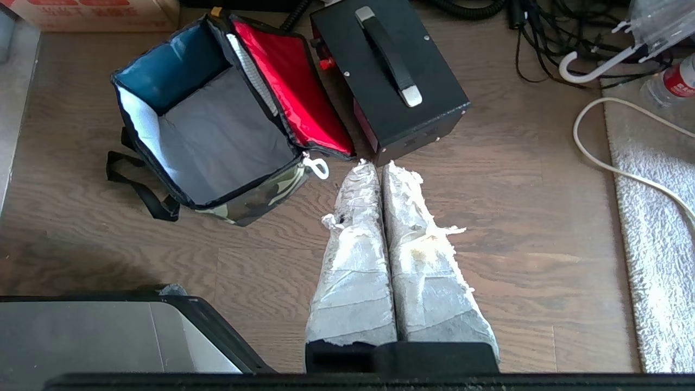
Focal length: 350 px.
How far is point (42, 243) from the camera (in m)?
0.685
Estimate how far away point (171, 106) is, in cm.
72.7
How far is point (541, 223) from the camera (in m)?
0.663
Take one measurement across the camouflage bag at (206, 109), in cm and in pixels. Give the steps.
Physical size ≈ 33.4 cm
Opposite edges: (166, 42), (267, 212)
Apparent size = √((267 − 166)² + (212 − 42)²) = 198 px
